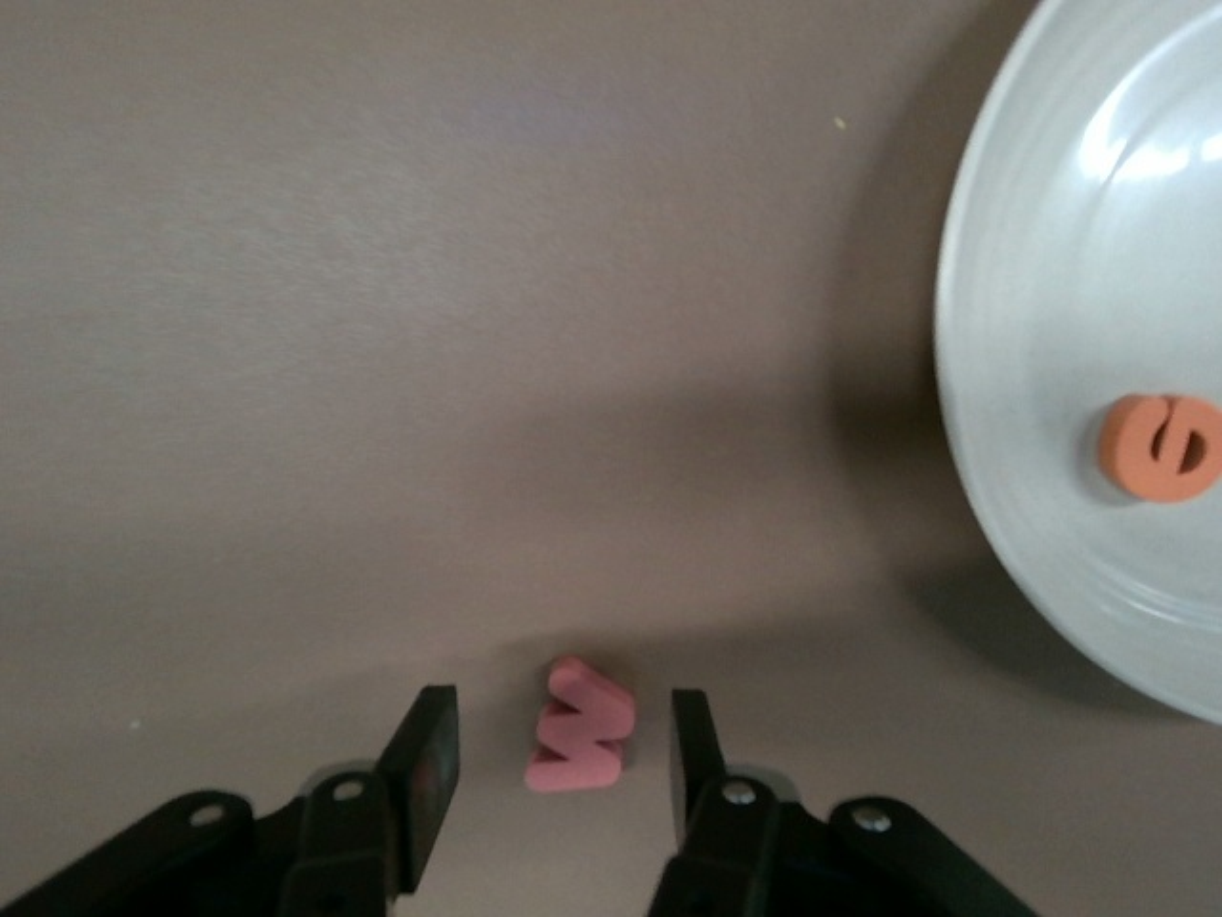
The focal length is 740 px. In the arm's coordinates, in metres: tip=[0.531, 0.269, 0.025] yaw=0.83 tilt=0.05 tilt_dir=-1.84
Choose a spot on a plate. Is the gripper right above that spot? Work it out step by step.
Plate: at (1079, 272)
Spot straight below the gripper: (576, 684)
Gap right in the image ≈ 0.117 m
Gap up in the image ≈ 0.100 m
Image right, in the arm's axes = (cos(yaw), sin(yaw)) = (cos(0.83), sin(0.83)) = (0.675, 0.738)
Image up, in the arm's axes = (-sin(yaw), cos(yaw)) = (-0.738, 0.675)
Move = gap right * image right + gap up * image up = 0.117 * (0.675, 0.738) + 0.100 * (-0.738, 0.675) = (0.005, 0.154) m
Goal = tip + move = (0.531, 0.269) + (0.005, 0.154) = (0.536, 0.423) m
Distance to move = sqrt(0.005^2 + 0.154^2) = 0.154 m
Lined up (within 0.02 m)? 0.154 >= 0.02, so no
